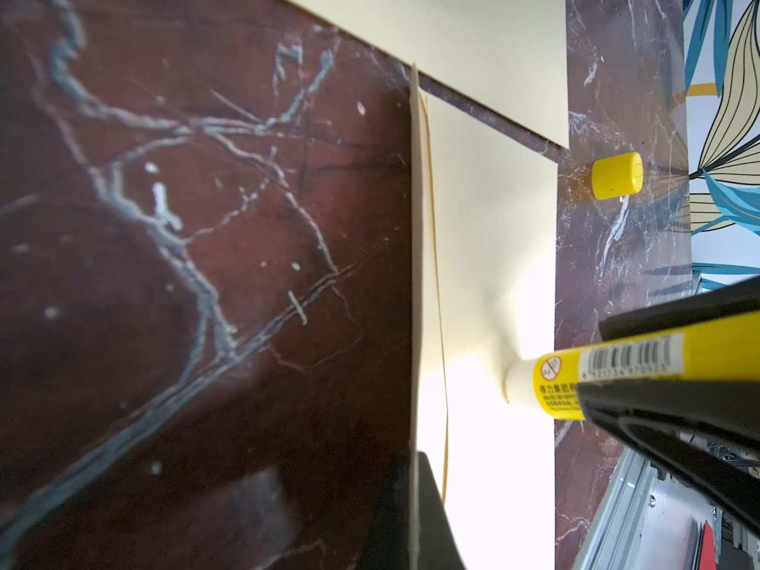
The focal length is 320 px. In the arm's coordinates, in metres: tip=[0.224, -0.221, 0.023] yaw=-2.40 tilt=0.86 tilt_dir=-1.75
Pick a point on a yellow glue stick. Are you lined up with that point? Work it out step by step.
Yellow glue stick: pixel (748, 347)
Spot straight below the gripper: (384, 450)
Offset right in the image ≈ 0.047 m
Offset up in the image ≈ 0.035 m
Image right, in the arm's axes = (cos(yaw), sin(yaw)) = (cos(-2.40), sin(-2.40)) = (-0.737, -0.675)
Image up, in the arm's axes = (-sin(yaw), cos(yaw)) = (0.675, -0.737)
Move = offset right * image right + offset up * image up = 0.047 * (-0.737, -0.675) + 0.035 * (0.675, -0.737) = (-0.011, -0.058) m
Target = tip + move = (0.224, -0.221) + (-0.011, -0.058) = (0.213, -0.279) m
Length of the move = sqrt((-0.011)^2 + (-0.058)^2) = 0.059 m
Lined up (within 0.02 m)? 0.059 >= 0.02, so no
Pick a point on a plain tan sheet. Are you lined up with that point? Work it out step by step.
Plain tan sheet: pixel (489, 46)
Spot straight below the gripper: (384, 450)
Offset right in the image ≈ 0.056 m
Offset up in the image ≈ 0.148 m
Image right, in the arm's axes = (cos(yaw), sin(yaw)) = (cos(-2.40), sin(-2.40)) = (-0.737, -0.675)
Image up, in the arm's axes = (-sin(yaw), cos(yaw)) = (0.675, -0.737)
Move = offset right * image right + offset up * image up = 0.056 * (-0.737, -0.675) + 0.148 * (0.675, -0.737) = (0.059, -0.147) m
Target = tip + move = (0.224, -0.221) + (0.059, -0.147) = (0.283, -0.368) m
Length of the move = sqrt(0.059^2 + (-0.147)^2) = 0.158 m
Lined up (within 0.02 m)? 0.158 >= 0.02, so no
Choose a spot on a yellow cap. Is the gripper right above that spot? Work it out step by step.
Yellow cap: pixel (615, 173)
Spot straight below the gripper: (384, 450)
Offset right in the image ≈ 0.182 m
Offset up in the image ≈ 0.121 m
Image right, in the arm's axes = (cos(yaw), sin(yaw)) = (cos(-2.40), sin(-2.40)) = (-0.737, -0.675)
Image up, in the arm's axes = (-sin(yaw), cos(yaw)) = (0.675, -0.737)
Move = offset right * image right + offset up * image up = 0.182 * (-0.737, -0.675) + 0.121 * (0.675, -0.737) = (-0.052, -0.212) m
Target = tip + move = (0.224, -0.221) + (-0.052, -0.212) = (0.172, -0.433) m
Length of the move = sqrt((-0.052)^2 + (-0.212)^2) = 0.218 m
Lined up (within 0.02 m)? 0.218 >= 0.02, so no
